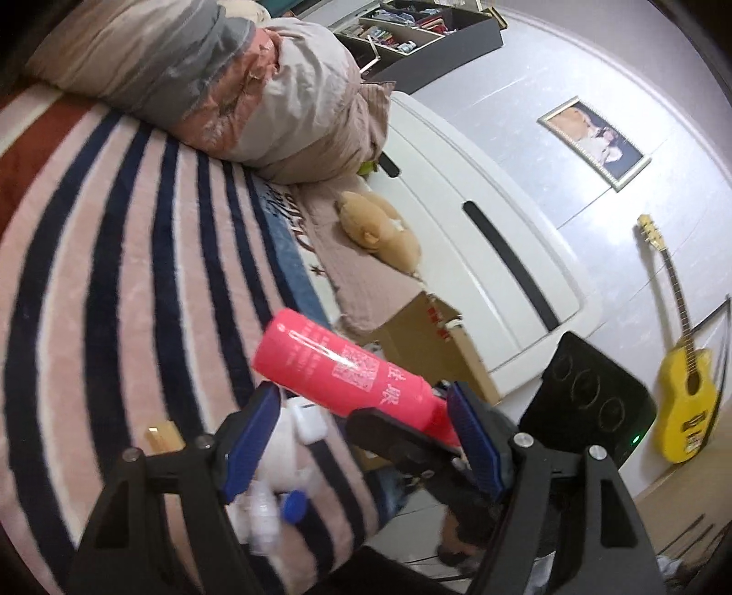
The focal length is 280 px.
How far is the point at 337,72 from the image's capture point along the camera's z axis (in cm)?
39.0

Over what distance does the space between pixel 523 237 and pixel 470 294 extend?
0.28 metres

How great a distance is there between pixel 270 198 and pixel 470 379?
0.54 metres

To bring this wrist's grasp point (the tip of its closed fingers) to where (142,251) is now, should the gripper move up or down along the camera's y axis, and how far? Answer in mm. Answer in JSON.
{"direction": "up", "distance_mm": 92}

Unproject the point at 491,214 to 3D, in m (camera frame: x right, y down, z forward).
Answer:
(0.438, -0.332, 0.868)

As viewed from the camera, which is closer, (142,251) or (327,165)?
(142,251)

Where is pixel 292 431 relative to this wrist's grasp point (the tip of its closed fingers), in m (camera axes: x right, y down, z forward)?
(-0.067, 0.077, 0.104)

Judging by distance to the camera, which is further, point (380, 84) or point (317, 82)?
point (380, 84)

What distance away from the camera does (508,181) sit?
0.86m

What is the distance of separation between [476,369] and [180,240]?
1.483 feet

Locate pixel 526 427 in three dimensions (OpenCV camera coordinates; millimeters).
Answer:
(110, 80, 157)

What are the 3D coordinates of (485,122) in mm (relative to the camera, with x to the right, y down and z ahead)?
(585, -912, 1055)

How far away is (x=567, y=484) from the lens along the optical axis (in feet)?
0.20

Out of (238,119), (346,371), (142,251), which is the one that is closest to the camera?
(346,371)

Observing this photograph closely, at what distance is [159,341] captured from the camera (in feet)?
0.61

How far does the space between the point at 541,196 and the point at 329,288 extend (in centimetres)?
95.9

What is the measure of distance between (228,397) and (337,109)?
1.713 feet

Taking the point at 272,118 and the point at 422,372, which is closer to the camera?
the point at 422,372

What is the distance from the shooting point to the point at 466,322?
836 mm

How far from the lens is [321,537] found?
19.1 cm

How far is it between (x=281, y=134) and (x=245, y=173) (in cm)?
14.3

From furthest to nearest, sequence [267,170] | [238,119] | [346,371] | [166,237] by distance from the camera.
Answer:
1. [267,170]
2. [238,119]
3. [166,237]
4. [346,371]

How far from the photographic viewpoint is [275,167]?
548mm

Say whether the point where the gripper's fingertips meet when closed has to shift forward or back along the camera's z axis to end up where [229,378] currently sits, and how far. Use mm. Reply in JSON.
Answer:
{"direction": "forward", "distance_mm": 103}

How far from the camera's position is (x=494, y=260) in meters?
0.84

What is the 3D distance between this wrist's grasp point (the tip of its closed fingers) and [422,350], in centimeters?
17.0

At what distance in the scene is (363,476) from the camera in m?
0.30
